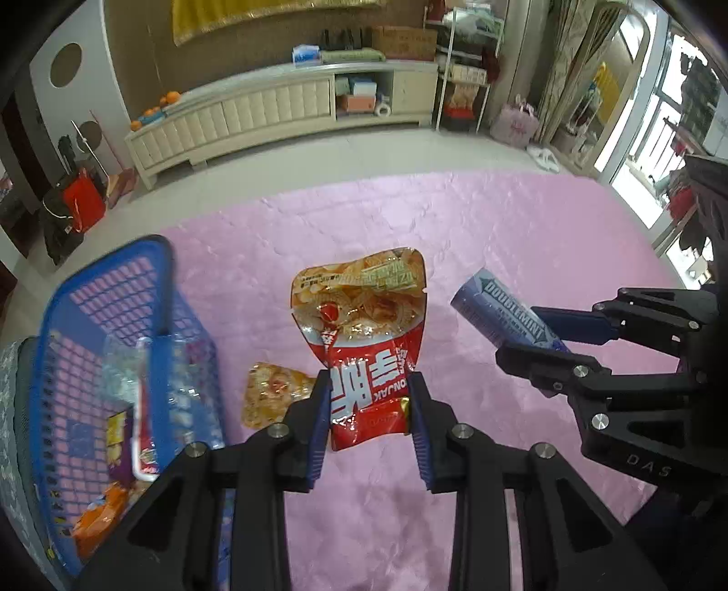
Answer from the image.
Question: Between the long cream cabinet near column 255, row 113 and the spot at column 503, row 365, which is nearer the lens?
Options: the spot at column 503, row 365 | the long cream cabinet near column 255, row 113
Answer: the spot at column 503, row 365

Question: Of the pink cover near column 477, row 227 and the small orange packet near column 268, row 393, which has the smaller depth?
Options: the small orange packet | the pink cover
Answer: the small orange packet

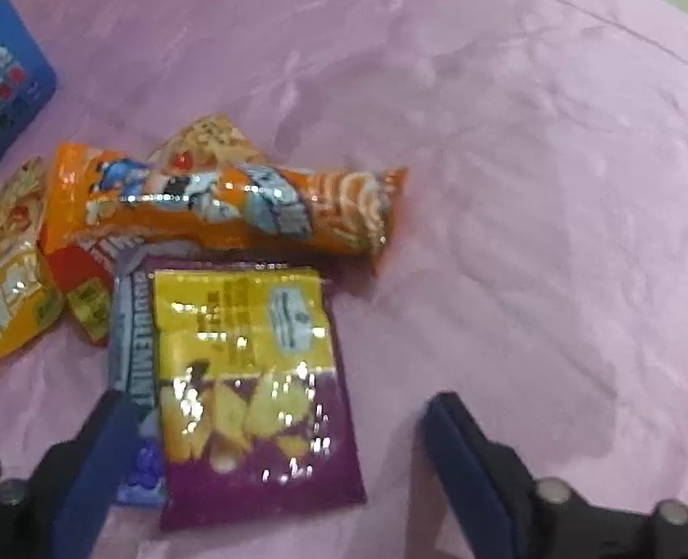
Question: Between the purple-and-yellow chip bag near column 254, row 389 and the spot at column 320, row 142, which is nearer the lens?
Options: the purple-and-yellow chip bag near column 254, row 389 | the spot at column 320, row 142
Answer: the purple-and-yellow chip bag near column 254, row 389

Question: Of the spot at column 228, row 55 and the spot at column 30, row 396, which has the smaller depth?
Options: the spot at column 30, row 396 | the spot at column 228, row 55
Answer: the spot at column 30, row 396

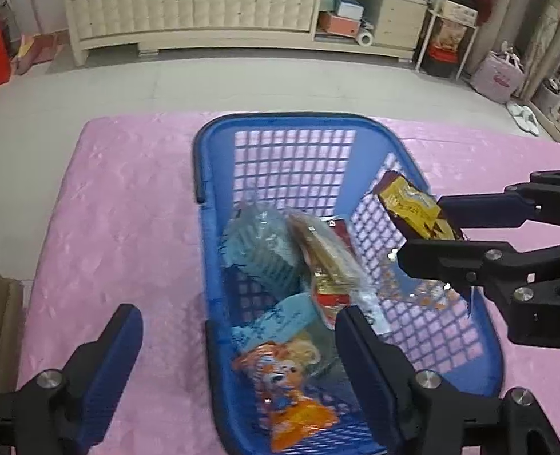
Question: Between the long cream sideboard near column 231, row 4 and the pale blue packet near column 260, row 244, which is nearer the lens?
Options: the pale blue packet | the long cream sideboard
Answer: the pale blue packet

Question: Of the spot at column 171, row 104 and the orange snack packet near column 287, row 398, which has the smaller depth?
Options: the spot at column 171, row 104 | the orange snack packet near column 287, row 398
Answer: the orange snack packet near column 287, row 398

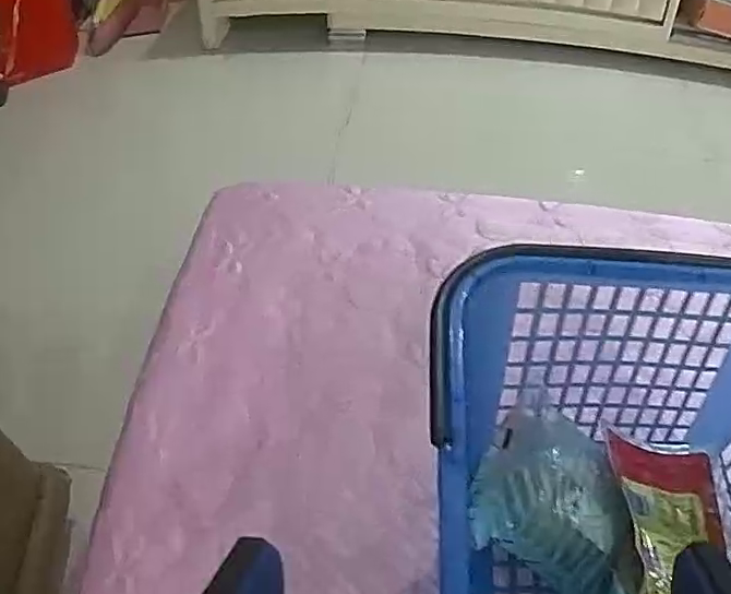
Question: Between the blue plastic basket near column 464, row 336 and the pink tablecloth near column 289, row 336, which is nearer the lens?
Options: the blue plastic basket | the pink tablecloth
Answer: the blue plastic basket

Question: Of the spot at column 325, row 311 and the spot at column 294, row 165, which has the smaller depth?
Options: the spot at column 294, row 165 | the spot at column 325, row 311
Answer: the spot at column 325, row 311

